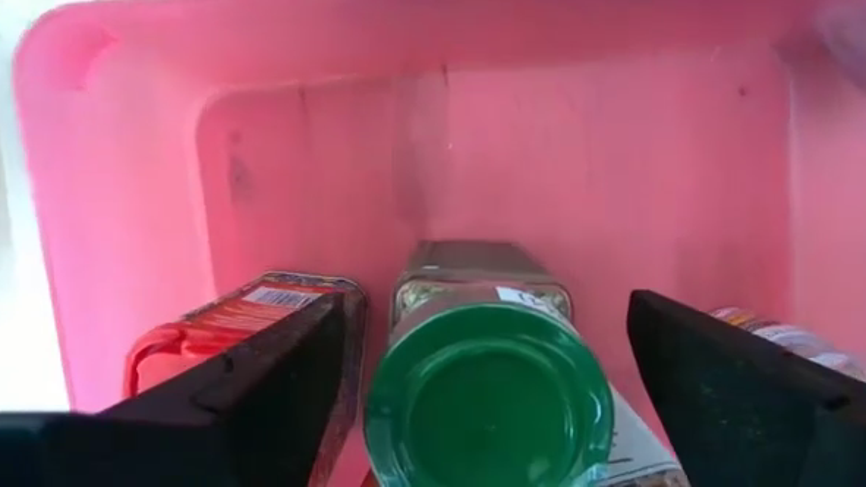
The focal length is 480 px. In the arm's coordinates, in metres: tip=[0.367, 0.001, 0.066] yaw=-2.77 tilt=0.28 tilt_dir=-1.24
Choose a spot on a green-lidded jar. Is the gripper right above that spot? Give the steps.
Green-lidded jar: pixel (488, 392)
Spot straight below the gripper: (488, 310)
Error right in the picture ≈ -0.003 m
Error up in the picture ≈ -0.007 m
Picture right, in the arm's axes = (cos(yaw), sin(yaw)) = (cos(-2.77), sin(-2.77)) = (-0.932, -0.363)
Picture up, in the arm's axes = (-sin(yaw), cos(yaw)) = (0.363, -0.932)
Move = error right × picture right + error up × picture up = -0.003 × (-0.932, -0.363) + (-0.007) × (0.363, -0.932) = (0.000, 0.008) m
Goal = tip + move = (0.367, 0.001) + (0.000, 0.008) = (0.367, 0.009) m
Length of the move = √(0.000² + 0.008²) = 0.008 m
Lined up (within 0.02 m)? 0.008 < 0.02, so yes
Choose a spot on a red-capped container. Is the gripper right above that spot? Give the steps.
Red-capped container: pixel (229, 326)
Spot straight below the gripper: (488, 310)
Error right in the picture ≈ -0.062 m
Error up in the picture ≈ -0.005 m
Picture right, in the arm's axes = (cos(yaw), sin(yaw)) = (cos(-2.77), sin(-2.77)) = (-0.932, -0.363)
Picture up, in the arm's axes = (-sin(yaw), cos(yaw)) = (0.363, -0.932)
Move = error right × picture right + error up × picture up = -0.062 × (-0.932, -0.363) + (-0.005) × (0.363, -0.932) = (0.056, 0.027) m
Goal = tip + move = (0.367, 0.001) + (0.056, 0.027) = (0.423, 0.028) m
Length of the move = √(0.056² + 0.027²) = 0.062 m
Lined up (within 0.02 m)? 0.062 ≥ 0.02, so no
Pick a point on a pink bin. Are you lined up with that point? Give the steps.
Pink bin: pixel (134, 150)
Spot straight below the gripper: (488, 310)
Error right in the picture ≈ -0.113 m
Error up in the picture ≈ 0.042 m
Picture right, in the arm's axes = (cos(yaw), sin(yaw)) = (cos(-2.77), sin(-2.77)) = (-0.932, -0.363)
Picture up, in the arm's axes = (-sin(yaw), cos(yaw)) = (0.363, -0.932)
Move = error right × picture right + error up × picture up = -0.113 × (-0.932, -0.363) + 0.042 × (0.363, -0.932) = (0.121, 0.002) m
Goal = tip + move = (0.367, 0.001) + (0.121, 0.002) = (0.488, 0.003) m
Length of the move = √(0.121² + 0.002²) = 0.121 m
Lined up (within 0.02 m)? 0.121 ≥ 0.02, so no
